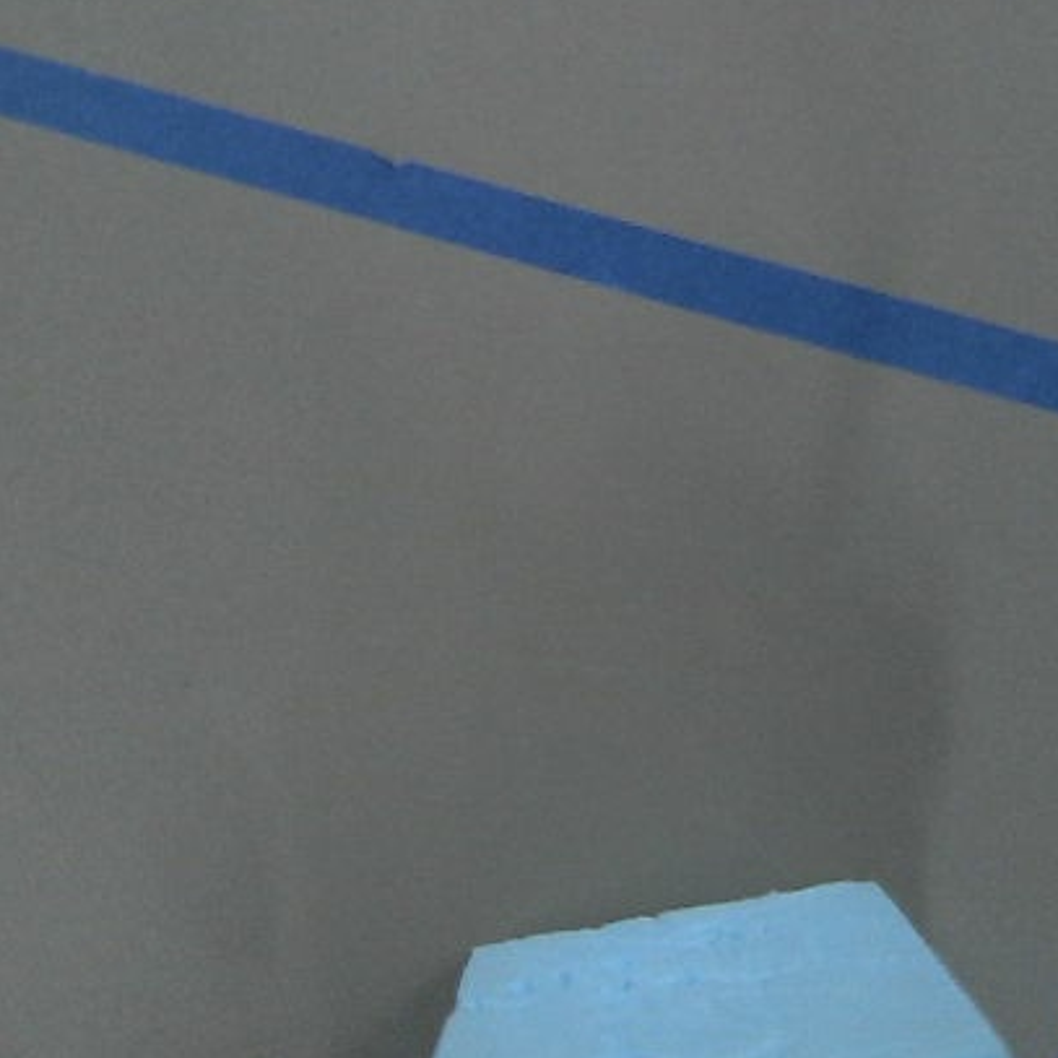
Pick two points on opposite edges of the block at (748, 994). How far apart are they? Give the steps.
Physical span ≈ 6.5 cm
Opposite edges: (458, 994), (965, 994)
Span in pixels = 965 - 458 = 507 px
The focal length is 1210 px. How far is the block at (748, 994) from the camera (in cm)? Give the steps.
Depth = focal length · physical span / span in pixels = 1210 · 6.5 / 507 = 15.5 cm
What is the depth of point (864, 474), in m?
0.178
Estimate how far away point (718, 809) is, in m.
0.177
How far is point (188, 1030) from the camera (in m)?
0.178
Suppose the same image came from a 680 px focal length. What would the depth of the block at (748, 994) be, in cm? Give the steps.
Depth = focal length · physical span / span in pixels = 680 · 6.5 / 507 = 8.7 cm
